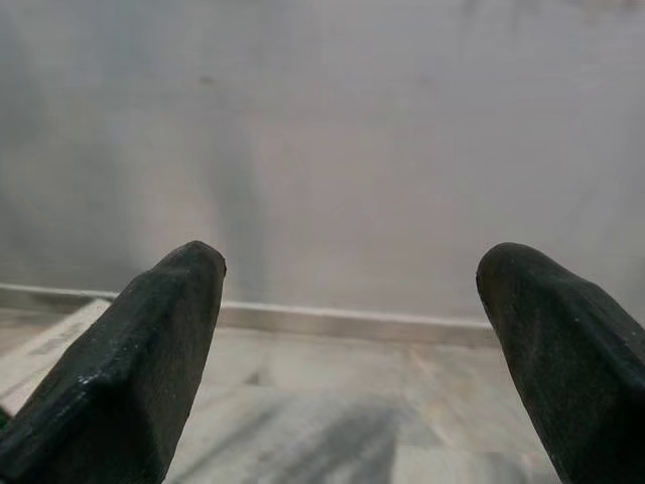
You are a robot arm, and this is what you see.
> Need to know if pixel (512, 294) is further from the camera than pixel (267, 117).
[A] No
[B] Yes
A
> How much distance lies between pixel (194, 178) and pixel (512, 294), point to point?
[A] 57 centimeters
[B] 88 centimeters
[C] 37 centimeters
B
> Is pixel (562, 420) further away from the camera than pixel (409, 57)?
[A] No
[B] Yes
A
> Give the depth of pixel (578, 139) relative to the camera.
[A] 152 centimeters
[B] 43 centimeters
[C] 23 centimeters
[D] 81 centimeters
D
